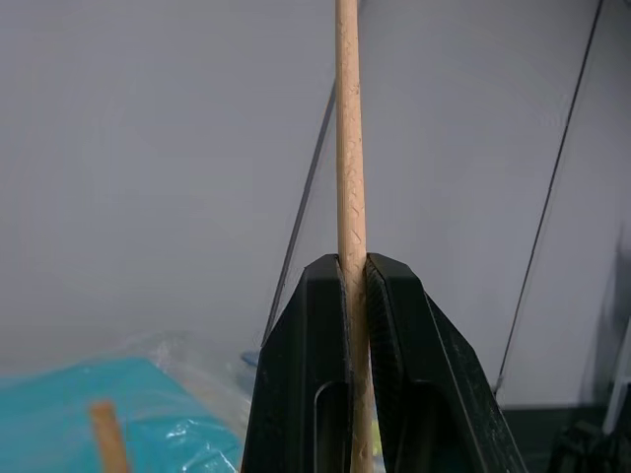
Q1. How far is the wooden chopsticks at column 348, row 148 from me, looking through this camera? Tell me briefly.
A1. Maybe 9.9 centimetres.

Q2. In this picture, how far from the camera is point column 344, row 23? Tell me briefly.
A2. Around 10.8 centimetres.

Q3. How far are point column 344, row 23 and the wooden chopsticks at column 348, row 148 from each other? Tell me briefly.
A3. Approximately 3.9 centimetres.

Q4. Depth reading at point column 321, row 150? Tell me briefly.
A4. Depth: 85.3 centimetres.

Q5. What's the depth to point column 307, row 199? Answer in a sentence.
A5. It's roughly 86.0 centimetres from the lens.

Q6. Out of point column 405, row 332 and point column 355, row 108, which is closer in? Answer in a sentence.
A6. Point column 405, row 332 is the nearer one.

